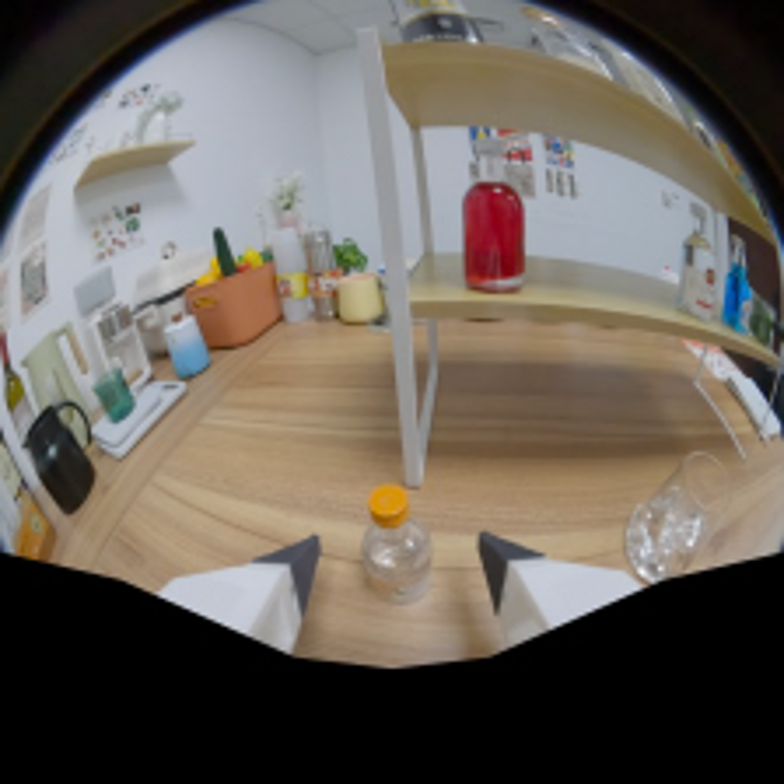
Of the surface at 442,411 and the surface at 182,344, the surface at 442,411 is lower.
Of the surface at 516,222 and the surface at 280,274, the surface at 280,274 is lower.
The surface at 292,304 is 5 cm above the tabletop.
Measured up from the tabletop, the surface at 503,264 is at 18 cm.
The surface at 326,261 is 13 cm above the tabletop.
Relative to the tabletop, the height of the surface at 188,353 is 5 cm.
